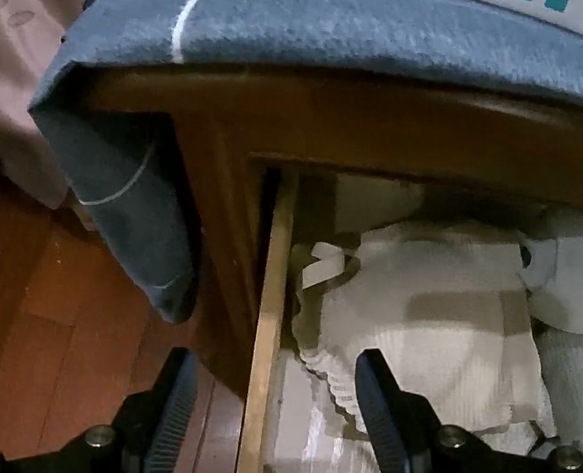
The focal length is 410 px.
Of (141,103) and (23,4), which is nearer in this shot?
(141,103)

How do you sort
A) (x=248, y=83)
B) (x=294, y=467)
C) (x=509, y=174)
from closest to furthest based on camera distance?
1. (x=248, y=83)
2. (x=509, y=174)
3. (x=294, y=467)

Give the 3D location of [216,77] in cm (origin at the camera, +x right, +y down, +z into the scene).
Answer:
(-2.0, -4.4, 10.7)

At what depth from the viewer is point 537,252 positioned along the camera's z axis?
0.21 meters

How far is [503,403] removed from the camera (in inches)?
7.45

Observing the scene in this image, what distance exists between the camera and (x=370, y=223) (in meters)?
0.32

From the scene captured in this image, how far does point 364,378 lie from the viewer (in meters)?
0.11

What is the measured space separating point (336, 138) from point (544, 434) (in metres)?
0.24

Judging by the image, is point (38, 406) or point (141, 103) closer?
point (141, 103)

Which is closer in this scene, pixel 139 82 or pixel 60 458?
pixel 60 458

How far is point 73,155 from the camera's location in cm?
13.3

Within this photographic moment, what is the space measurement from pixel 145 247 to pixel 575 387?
280 millimetres

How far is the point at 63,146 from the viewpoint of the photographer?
4.91 inches

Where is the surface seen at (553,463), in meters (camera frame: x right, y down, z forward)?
(0.054, 0.045, 0.061)

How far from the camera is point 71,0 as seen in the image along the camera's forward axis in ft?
1.22

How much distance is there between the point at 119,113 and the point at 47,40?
0.40 m

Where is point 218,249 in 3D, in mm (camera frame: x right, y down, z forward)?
(-46, 8, 256)

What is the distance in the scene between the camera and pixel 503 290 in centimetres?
21.8

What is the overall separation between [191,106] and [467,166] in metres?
0.12

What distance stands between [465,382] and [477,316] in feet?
0.12

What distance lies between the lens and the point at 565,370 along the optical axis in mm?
209

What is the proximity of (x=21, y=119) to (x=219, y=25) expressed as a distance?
47.8 centimetres

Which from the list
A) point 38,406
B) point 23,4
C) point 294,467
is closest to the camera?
point 294,467
